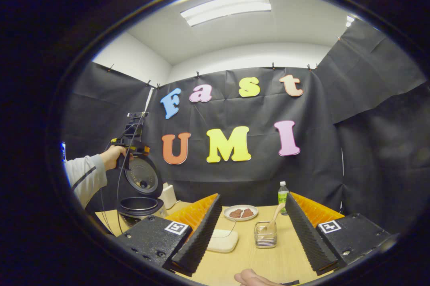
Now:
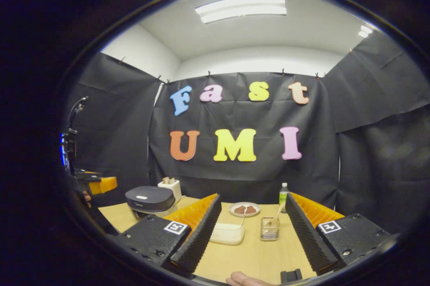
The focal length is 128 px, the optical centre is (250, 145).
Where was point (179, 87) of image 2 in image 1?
[169, 90]
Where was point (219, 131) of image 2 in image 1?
[210, 131]
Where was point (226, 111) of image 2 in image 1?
[216, 110]
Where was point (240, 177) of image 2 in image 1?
[236, 178]
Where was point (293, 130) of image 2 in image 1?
[288, 124]
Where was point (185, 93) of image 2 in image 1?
[175, 96]
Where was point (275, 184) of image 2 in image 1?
[273, 184]
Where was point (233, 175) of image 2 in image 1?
[229, 176]
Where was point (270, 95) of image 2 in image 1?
[261, 90]
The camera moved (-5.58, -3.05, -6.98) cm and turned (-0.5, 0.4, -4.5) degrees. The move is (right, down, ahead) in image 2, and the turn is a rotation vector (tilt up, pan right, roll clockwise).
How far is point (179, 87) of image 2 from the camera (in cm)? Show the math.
Match in image 1: (169, 90)
Lens distortion: too large to triangulate
Depth ~ 114.9 cm
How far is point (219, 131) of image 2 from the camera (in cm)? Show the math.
Match in image 1: (210, 131)
Lens distortion: small
Without the rotation = (210, 131) rotated by (0.5, -0.4, 4.5) degrees = (210, 127)
Parallax in x = 210 - 219 = -9 px, too small to triangulate
Depth ~ 111.8 cm
